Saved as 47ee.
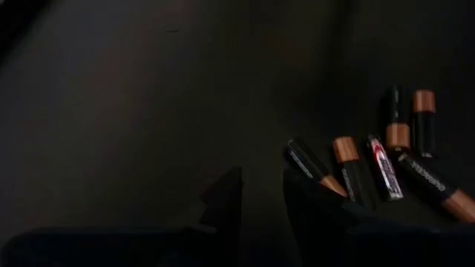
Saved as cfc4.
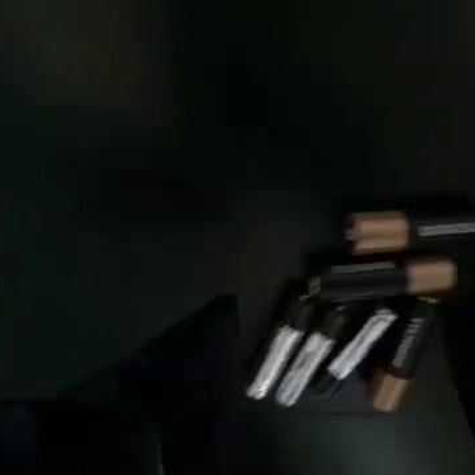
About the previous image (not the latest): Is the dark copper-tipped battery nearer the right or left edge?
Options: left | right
right
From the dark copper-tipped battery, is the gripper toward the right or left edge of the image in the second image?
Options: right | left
left
